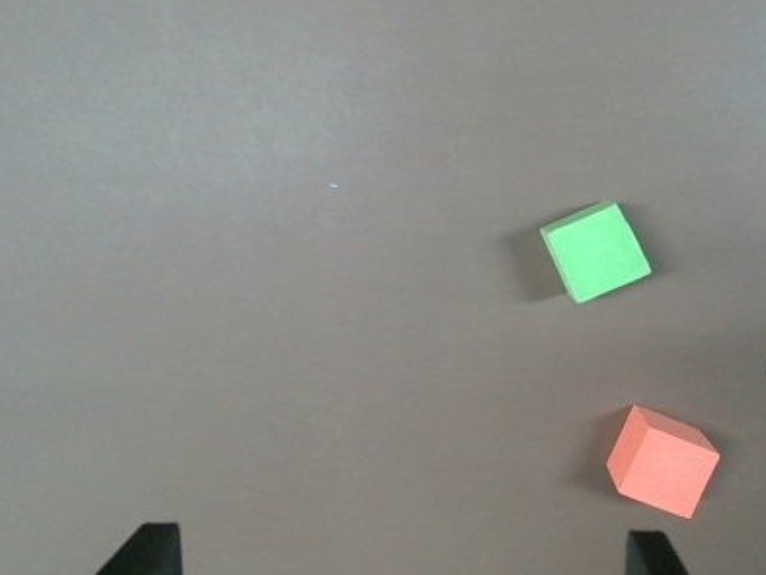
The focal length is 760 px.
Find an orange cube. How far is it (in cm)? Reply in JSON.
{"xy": [663, 460], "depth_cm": 59.6}
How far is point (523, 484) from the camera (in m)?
0.662
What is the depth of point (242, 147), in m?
0.624
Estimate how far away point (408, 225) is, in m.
0.630
